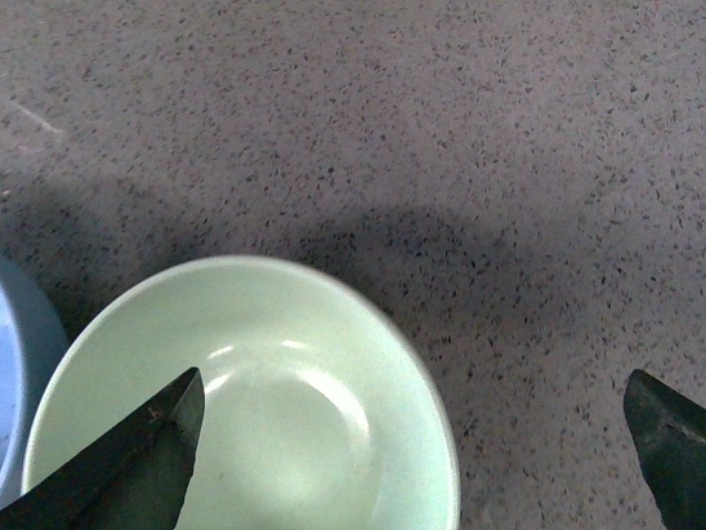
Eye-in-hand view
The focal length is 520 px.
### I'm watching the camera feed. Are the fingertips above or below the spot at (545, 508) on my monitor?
Above.

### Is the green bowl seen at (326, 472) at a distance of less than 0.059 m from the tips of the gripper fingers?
Nope.

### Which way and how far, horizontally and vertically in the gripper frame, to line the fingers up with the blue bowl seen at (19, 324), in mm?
Left by 113 mm and down by 24 mm.

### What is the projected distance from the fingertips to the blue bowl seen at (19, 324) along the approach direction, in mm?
51 mm.

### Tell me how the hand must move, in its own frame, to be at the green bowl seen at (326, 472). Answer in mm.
Left by 20 mm, down by 89 mm and forward by 48 mm.

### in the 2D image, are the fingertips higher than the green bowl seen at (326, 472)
Yep.

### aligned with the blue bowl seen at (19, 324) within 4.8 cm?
Nope.

